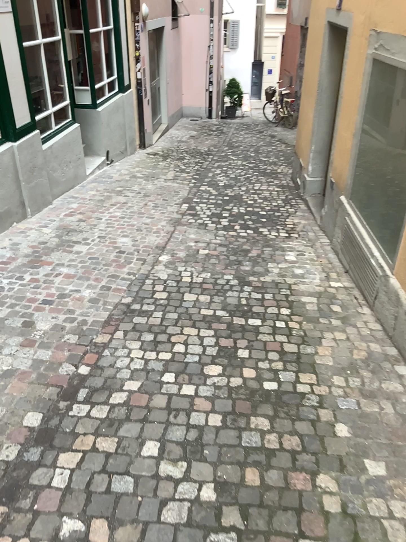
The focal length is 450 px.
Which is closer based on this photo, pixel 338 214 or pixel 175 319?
pixel 175 319

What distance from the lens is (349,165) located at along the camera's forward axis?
4082mm

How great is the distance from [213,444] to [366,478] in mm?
669

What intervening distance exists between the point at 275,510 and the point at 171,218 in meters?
3.48

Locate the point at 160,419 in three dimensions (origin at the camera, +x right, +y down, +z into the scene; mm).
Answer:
(-204, 757, 2211)

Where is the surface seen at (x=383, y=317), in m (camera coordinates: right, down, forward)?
(1.25, 0.36, 3.10)

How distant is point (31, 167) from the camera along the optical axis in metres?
4.64

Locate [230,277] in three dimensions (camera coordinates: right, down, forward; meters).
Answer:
(0.23, 0.10, 3.72)

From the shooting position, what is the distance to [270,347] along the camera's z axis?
9.23ft

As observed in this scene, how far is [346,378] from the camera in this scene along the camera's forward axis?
2.54m

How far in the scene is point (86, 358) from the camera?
105 inches

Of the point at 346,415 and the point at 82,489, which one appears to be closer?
the point at 82,489

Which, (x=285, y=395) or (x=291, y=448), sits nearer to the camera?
(x=291, y=448)

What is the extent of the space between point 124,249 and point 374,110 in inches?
92.6

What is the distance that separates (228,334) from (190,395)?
65 centimetres

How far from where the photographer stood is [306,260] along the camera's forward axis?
160 inches

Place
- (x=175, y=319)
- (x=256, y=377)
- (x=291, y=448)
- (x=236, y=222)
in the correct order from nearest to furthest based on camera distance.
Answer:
1. (x=291, y=448)
2. (x=256, y=377)
3. (x=175, y=319)
4. (x=236, y=222)

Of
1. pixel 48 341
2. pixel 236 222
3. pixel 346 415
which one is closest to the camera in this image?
pixel 346 415

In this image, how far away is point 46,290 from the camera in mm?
3369

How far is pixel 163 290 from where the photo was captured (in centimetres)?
347

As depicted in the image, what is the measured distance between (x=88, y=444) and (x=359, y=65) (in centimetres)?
352

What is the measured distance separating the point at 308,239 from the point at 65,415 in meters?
3.07

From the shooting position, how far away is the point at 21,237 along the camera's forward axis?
14.1 feet
